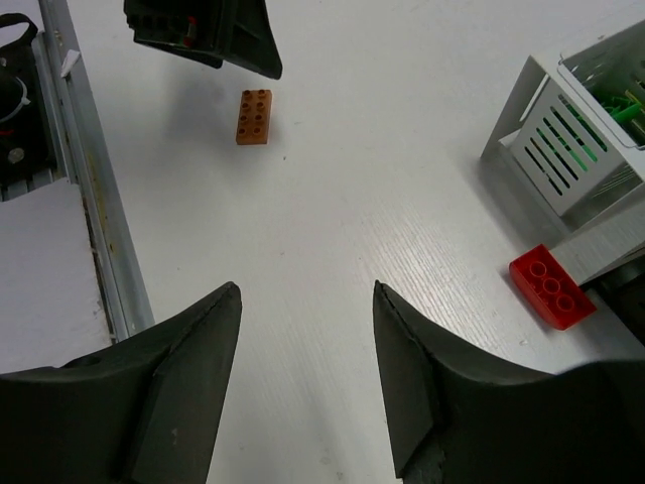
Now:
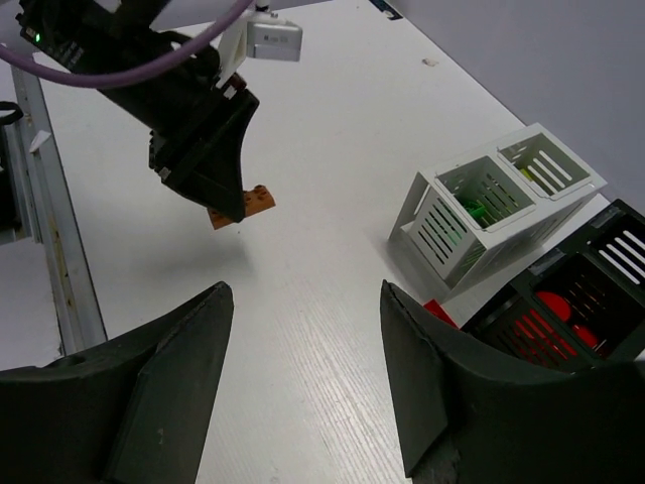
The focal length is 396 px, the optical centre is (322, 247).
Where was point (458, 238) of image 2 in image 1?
[587, 157]
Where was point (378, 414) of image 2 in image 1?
hidden
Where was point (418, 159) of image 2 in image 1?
[531, 36]
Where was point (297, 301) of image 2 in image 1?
[355, 246]
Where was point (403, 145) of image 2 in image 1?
[509, 17]
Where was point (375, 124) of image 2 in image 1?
out of view
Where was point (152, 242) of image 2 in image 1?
[187, 176]
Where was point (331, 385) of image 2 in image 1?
hidden
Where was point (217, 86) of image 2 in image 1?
out of view
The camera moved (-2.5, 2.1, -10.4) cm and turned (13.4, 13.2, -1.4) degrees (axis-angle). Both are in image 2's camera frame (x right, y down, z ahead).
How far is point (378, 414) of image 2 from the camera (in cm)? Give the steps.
Same point in image 1: hidden, so can't triangulate
Estimated depth ≈ 39.8 cm
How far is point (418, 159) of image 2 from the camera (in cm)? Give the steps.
Same point in image 1: (531, 36)
Lens distortion: small
Corrected for the turn = (531, 36) rotated by (-13.4, -13.2, 1.4) degrees = (416, 159)
Disparity in x = 416 - 418 = -2 px, too small to triangulate
Estimated depth ≈ 60.3 cm
